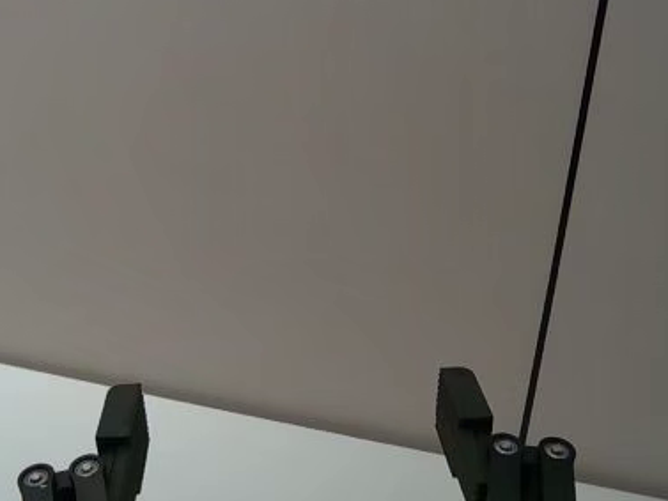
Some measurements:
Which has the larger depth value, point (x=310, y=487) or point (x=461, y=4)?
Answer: Point (x=310, y=487).
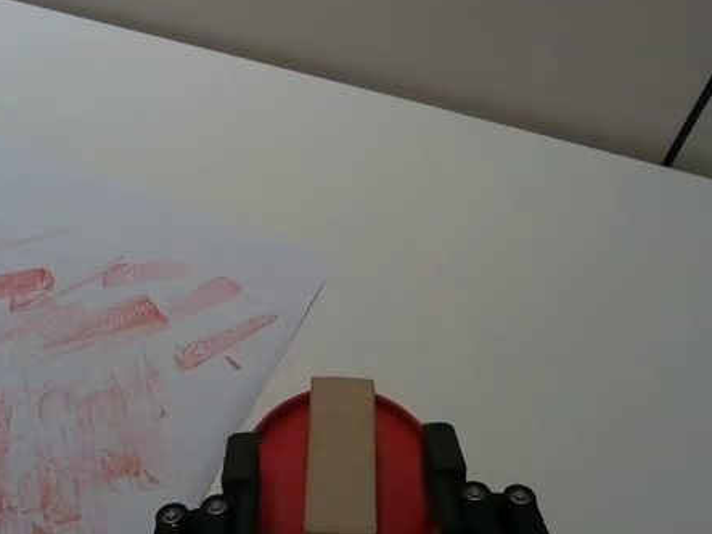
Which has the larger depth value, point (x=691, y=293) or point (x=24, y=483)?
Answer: Point (x=691, y=293).
